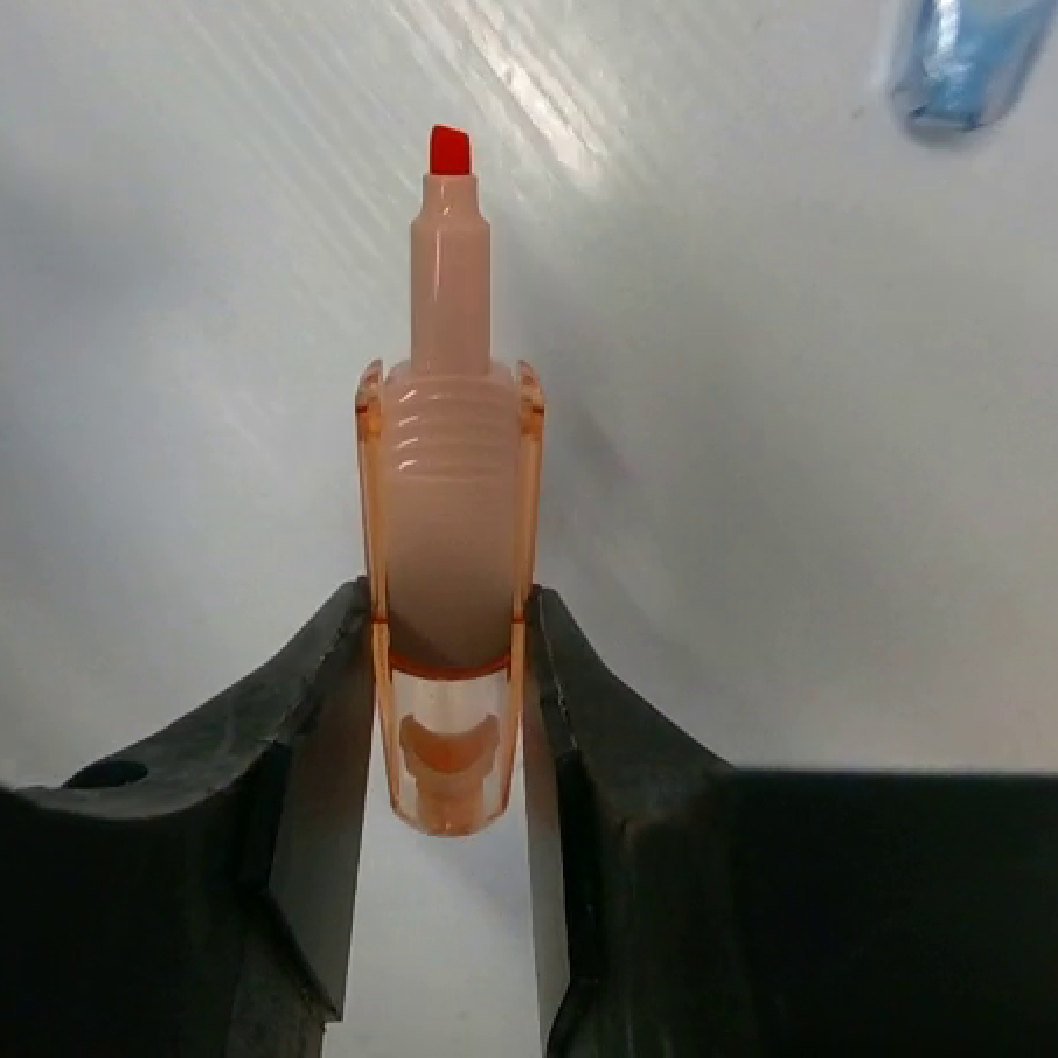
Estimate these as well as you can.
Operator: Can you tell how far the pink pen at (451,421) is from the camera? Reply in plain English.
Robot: The distance between the camera and the pink pen at (451,421) comes out to 12 cm.
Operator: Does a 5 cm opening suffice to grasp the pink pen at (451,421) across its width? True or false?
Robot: True
